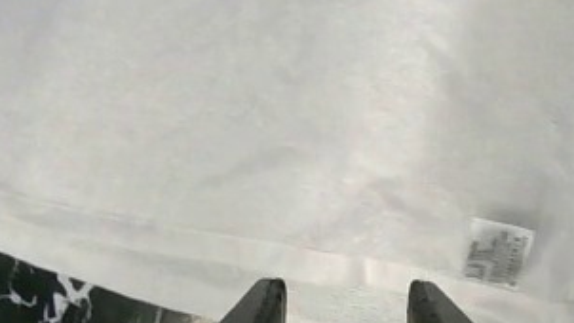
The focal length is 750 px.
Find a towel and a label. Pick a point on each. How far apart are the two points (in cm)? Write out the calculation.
Towel: pixel (289, 21), depth: about 33.5 cm
Label: pixel (500, 251), depth: about 32.1 cm
Difference in the image plane: about 13.8 cm
Depth difference = 33.5 - 32.1 = 1.4 cm
Total distance = sqrt(difference in the image plane^2 + depth difference^2) = sqrt(13.8^2 + 1.4^2) = 13.9 cm
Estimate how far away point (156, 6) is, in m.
0.350
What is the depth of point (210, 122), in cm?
34.9
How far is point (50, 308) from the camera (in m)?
0.384
